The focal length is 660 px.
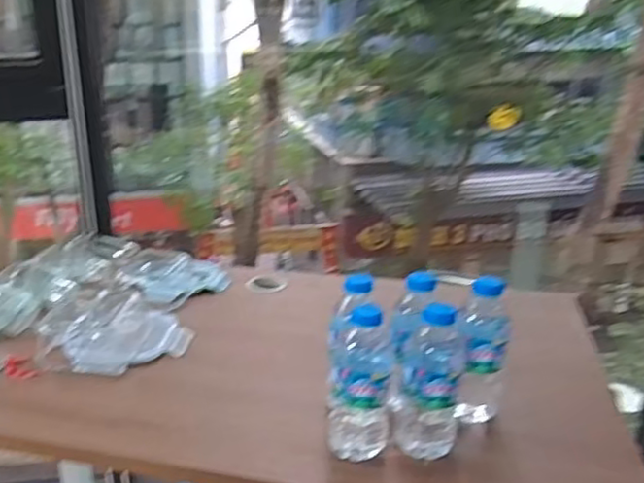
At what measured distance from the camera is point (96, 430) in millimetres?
728

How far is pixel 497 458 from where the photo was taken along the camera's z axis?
714 mm

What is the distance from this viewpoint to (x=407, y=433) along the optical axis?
2.442 ft

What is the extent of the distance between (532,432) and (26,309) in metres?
0.72

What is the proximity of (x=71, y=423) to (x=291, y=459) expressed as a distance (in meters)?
0.27

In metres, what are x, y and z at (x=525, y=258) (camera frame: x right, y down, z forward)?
(0.558, 0.061, 1.996)

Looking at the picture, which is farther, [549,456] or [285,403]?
[285,403]

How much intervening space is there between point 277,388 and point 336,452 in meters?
0.15

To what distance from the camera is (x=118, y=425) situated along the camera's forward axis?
0.74 metres

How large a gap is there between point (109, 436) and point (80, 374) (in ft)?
0.49

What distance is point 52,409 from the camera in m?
0.75

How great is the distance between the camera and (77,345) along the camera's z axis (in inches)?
33.50

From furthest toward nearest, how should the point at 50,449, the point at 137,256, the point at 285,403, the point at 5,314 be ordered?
the point at 137,256 → the point at 5,314 → the point at 285,403 → the point at 50,449

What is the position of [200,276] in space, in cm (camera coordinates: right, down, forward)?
(-21.0, 6.2, 111.3)

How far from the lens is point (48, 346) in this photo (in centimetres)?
86.6

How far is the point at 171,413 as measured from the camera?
779mm

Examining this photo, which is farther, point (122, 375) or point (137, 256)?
point (137, 256)

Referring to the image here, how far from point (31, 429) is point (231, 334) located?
32.6 cm

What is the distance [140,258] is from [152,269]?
52 mm

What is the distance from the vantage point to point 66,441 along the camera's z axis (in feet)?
2.31

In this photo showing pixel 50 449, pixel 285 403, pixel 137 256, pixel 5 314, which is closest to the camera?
pixel 50 449

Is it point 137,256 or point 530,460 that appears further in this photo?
point 137,256

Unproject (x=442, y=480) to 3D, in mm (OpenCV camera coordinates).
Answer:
(121, 247, 682)
